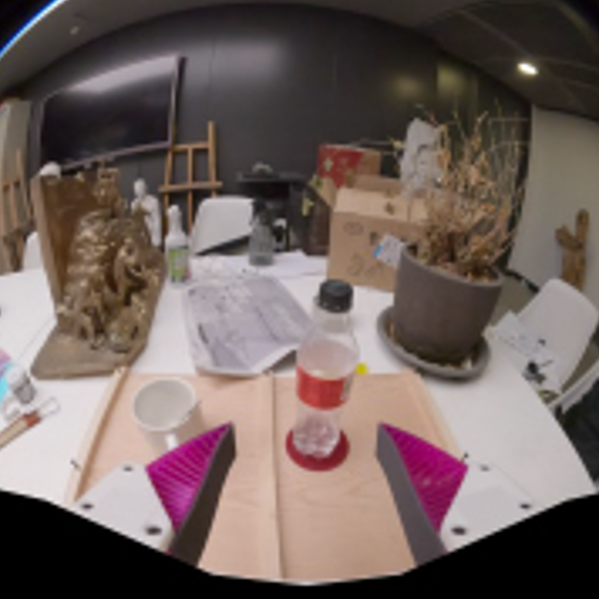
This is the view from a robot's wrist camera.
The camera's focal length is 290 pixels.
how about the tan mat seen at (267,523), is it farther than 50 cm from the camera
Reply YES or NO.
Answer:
NO
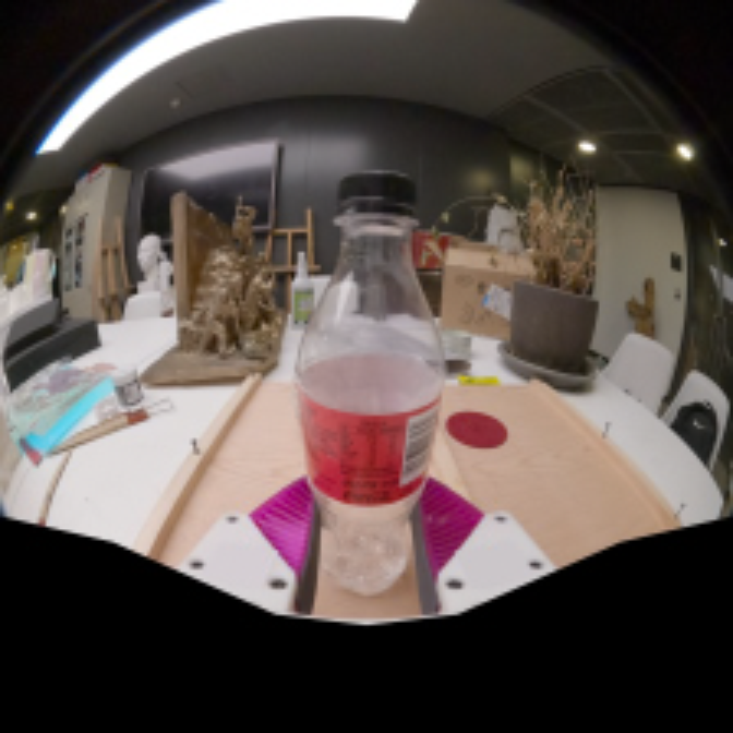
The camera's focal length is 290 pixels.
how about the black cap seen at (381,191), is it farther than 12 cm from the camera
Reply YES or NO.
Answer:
NO
